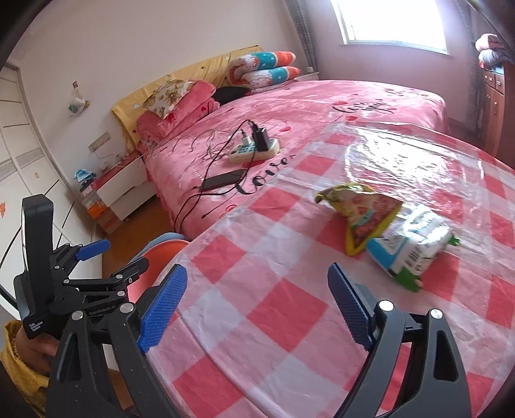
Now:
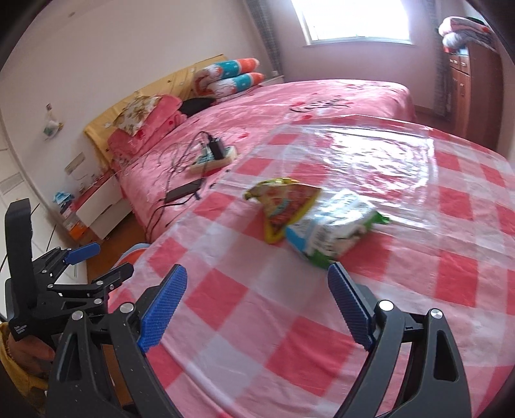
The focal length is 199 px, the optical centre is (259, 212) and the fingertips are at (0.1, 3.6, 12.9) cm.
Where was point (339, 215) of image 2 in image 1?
[425, 234]
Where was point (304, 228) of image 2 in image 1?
[395, 245]
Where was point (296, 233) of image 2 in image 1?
[385, 249]
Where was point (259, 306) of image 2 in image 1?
[341, 325]
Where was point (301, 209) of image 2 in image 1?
[383, 221]
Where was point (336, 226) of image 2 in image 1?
[425, 246]
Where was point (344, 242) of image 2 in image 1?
[427, 262]
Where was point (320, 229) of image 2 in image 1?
[414, 247]
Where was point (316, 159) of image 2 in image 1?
[381, 167]
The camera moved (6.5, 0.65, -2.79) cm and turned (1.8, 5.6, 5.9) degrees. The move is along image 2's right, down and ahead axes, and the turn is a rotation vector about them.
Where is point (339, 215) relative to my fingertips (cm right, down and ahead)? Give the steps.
Match in image 1: (425, 234)
Lens distortion: too large to triangulate
Depth by eye: about 17.4 cm
Right of the camera: about 7.4 cm
Down from the camera: about 0.3 cm
From the fingertips = (right, down, depth) - fingertips = (7.4, 0.3, 17.4) - (0.1, 3.6, 12.9) = (7.3, -3.3, 4.5) cm
Between the fingers? no
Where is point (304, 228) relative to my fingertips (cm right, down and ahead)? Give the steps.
Match in image 1: (395, 245)
Lens distortion: too large to triangulate
Depth by eye: about 18.0 cm
Right of the camera = (x - centre x) * depth / focal length = (304 - 259) * 18.0 / 199 = 4.1 cm
Down from the camera = (y - centre y) * depth / focal length = (228 - 212) * 18.0 / 199 = 1.4 cm
From the fingertips = (right, down, depth) - fingertips = (4.1, 1.4, 18.0) - (0.1, 3.6, 12.9) = (4.0, -2.2, 5.1) cm
Between the fingers? no
